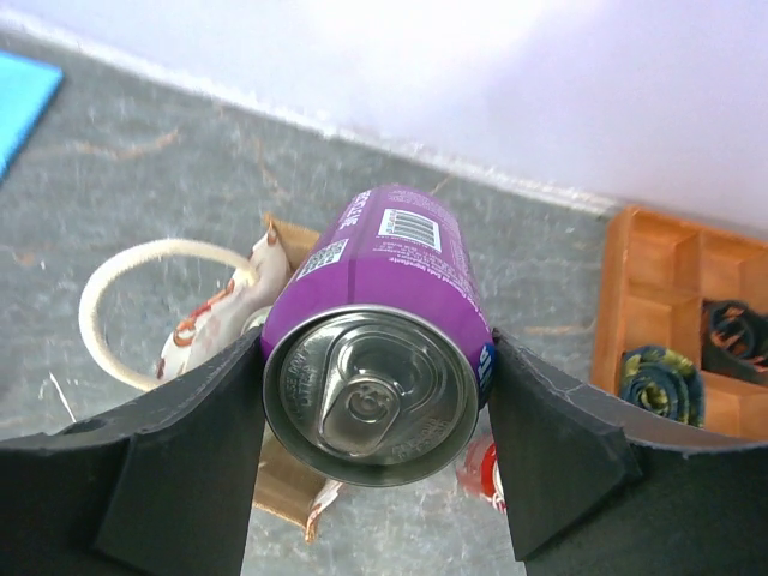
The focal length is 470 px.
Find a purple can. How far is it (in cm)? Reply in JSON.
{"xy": [377, 345], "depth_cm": 11.5}
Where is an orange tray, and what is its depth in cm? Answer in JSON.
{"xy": [667, 264], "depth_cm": 56.4}
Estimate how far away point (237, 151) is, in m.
0.565
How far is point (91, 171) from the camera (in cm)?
54.2
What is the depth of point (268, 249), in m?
0.396
